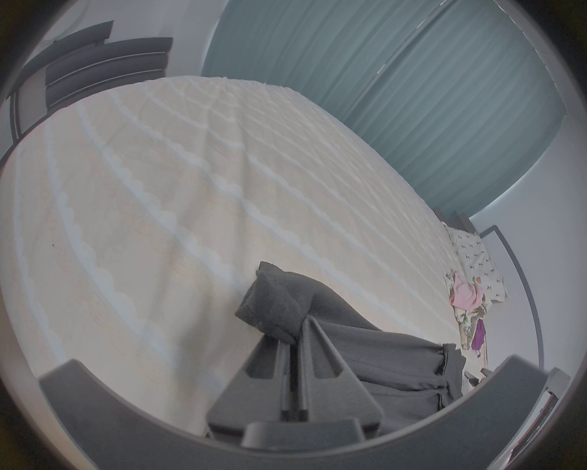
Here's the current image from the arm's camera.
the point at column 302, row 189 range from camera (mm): 243
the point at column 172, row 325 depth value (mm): 88
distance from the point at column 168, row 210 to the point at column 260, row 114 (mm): 356
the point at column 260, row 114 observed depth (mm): 339
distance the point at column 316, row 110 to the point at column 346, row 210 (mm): 823
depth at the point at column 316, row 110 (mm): 755
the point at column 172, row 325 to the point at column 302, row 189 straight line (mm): 230
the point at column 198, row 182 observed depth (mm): 156
